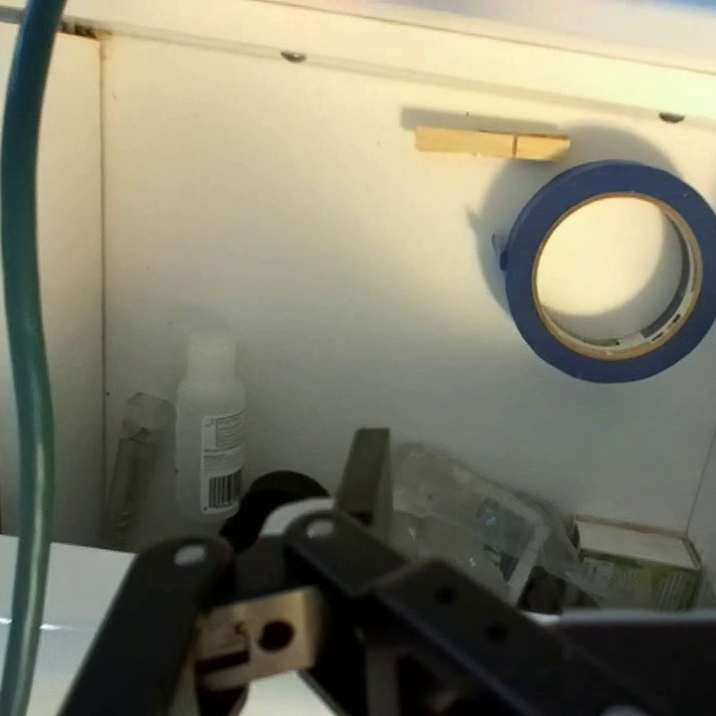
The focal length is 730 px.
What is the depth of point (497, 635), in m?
0.084
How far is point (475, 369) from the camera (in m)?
0.389
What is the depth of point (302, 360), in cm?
39.2
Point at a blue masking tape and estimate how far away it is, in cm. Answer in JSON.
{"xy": [628, 359], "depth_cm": 36.2}
